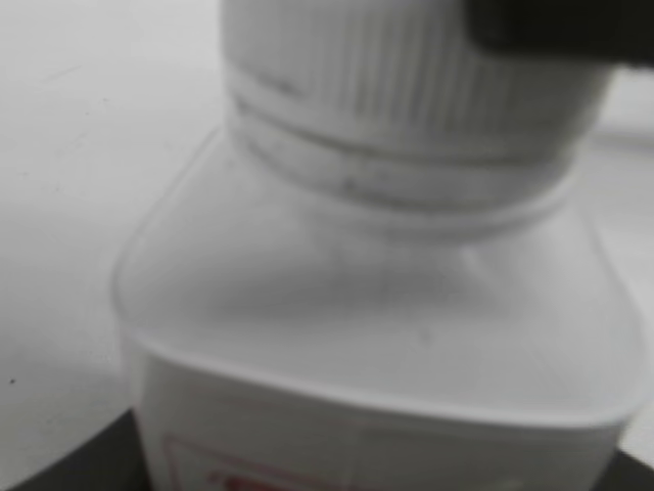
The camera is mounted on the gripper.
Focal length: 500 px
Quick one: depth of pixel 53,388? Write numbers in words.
Seven inches.

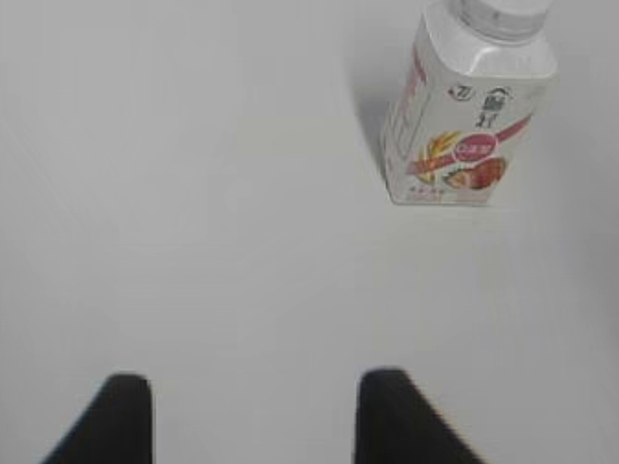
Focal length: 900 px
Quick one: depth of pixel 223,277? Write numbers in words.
Fourteen inches.

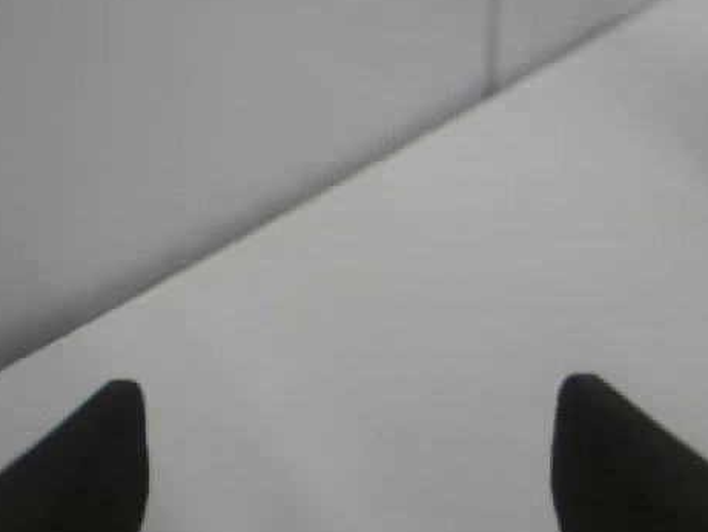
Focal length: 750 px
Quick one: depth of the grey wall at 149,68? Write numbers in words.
Fifteen inches.

